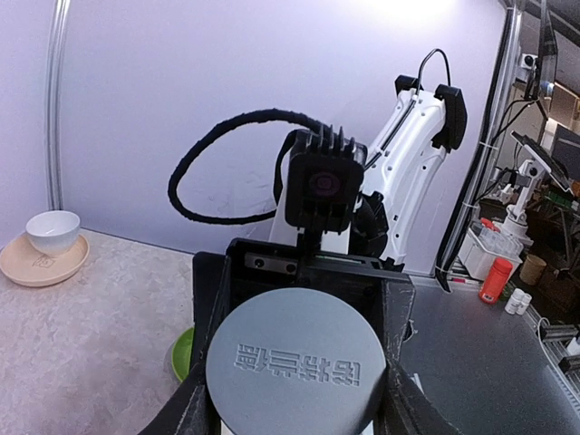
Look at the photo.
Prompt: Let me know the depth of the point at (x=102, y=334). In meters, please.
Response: 0.403

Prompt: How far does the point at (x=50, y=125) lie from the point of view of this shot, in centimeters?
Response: 61.4

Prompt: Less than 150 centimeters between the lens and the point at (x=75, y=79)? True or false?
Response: True

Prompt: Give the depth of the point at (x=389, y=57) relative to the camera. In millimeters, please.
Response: 570

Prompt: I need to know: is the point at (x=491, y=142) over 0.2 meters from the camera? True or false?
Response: True

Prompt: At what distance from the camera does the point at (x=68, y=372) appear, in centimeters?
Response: 32.2

